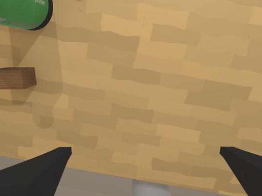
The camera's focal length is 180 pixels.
**When you look at this photo, can you tell me which of the two, the block located at (13, 78) or the surface at (129, 166), is positioned farther away from the camera that took it?**
the surface at (129, 166)

**When you look at this photo, can you tell me which of the two, the surface at (87, 36) or the surface at (41, 132), is positioned farther away from the camera that took it?**
the surface at (41, 132)

**What's the distance from my viewpoint to the surface at (175, 69)?**
0.281 metres

